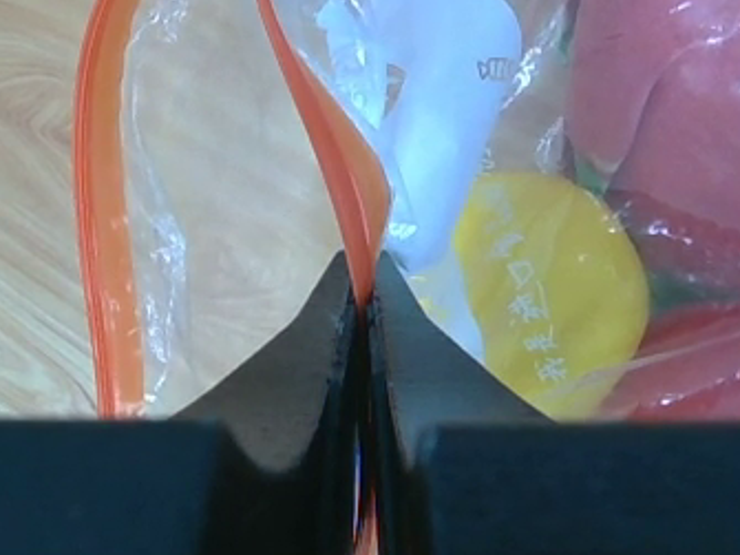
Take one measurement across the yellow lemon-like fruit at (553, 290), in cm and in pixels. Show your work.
Actual size ≈ 4.5 cm
Edges: (473, 311), (642, 268)
Size in the image = sqrt((642 - 473)^2 + (311 - 268)^2) = 174 px
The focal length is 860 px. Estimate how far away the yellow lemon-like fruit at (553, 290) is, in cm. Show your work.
Distance from the camera = focal length * actual size / size in the image = 860 * 4.5 / 174 = 22.2 cm
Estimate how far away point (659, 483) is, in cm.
3.2
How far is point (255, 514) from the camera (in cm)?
4.6
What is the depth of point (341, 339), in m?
0.101
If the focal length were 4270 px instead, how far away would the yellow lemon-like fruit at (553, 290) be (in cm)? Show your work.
Distance from the camera = focal length * actual size / size in the image = 4270 * 4.5 / 174 = 110.4 cm
